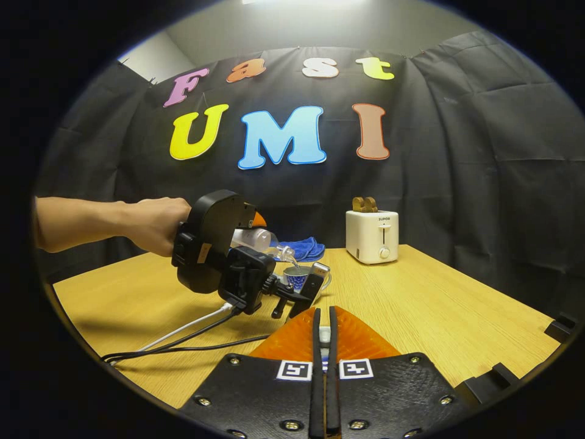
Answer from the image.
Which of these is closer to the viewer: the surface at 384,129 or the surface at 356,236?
the surface at 356,236

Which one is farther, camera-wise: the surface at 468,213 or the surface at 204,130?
the surface at 204,130

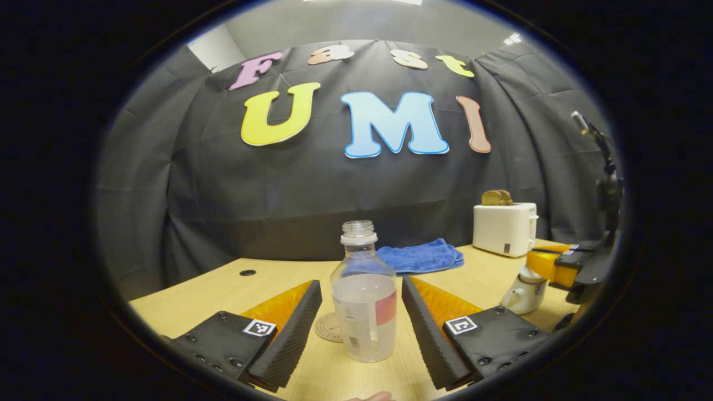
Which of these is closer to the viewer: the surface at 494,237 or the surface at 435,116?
the surface at 494,237

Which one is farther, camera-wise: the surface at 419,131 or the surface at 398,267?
the surface at 419,131

